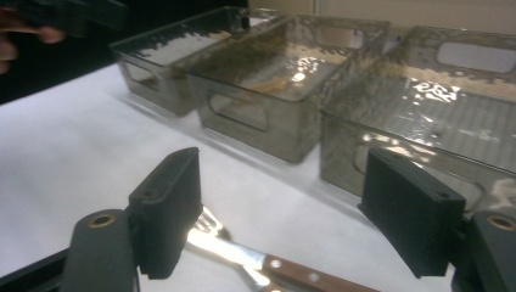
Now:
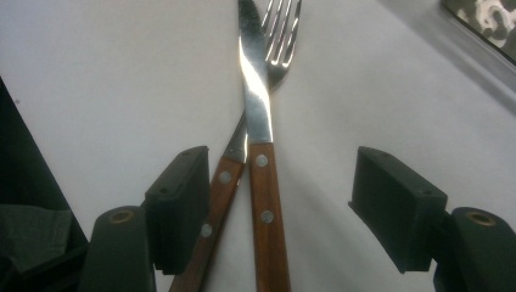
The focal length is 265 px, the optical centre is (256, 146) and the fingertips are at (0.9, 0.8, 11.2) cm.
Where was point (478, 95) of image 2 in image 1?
[362, 228]
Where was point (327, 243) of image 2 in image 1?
out of view
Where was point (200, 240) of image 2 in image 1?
out of view
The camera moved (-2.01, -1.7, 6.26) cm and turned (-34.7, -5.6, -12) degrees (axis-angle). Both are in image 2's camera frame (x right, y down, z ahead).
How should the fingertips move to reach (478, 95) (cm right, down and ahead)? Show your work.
Same point in image 1: (362, 228)
Lens distortion: small
With the camera's turn undone = (362, 228) rotated by (34.7, 5.6, 12) degrees = (388, 88)
Shift in x = 388 - 478 = -90 px
Pixels from centre = 388 - 256 = 132 px
Depth = (focal length · move right - pixels from centre · move ahead) / shift = (265 · (-2.01) - 132 · 6.26) / (-90) = (-532.65 - 826.32) / (-90) = -1358.97 / (-90) = 15.1 cm
Right of the camera ≈ 12.8 cm
Down from the camera ≈ -3.0 cm
Offset = (right, down, depth) - fingertips = (12.8, -3.0, 15.1) - (0.9, 0.8, 11.2) = (11.9, -3.8, 3.9) cm
Between the fingers? no
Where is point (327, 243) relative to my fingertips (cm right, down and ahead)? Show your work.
Same point in image 1: out of view, so can't triangulate
Depth by eye ≈ 13.0 cm
Right of the camera = (x - centre x) · depth / focal length = (327 - 256) · 13.0 / 265 = 3.5 cm
Down from the camera = (y - centre y) · depth / focal length = (243 - 146) · 13.0 / 265 = 4.8 cm
Offset = (right, down, depth) - fingertips = (3.5, 4.8, 13.0) - (0.9, 0.8, 11.2) = (2.6, 4.0, 1.8) cm
Between the fingers? no
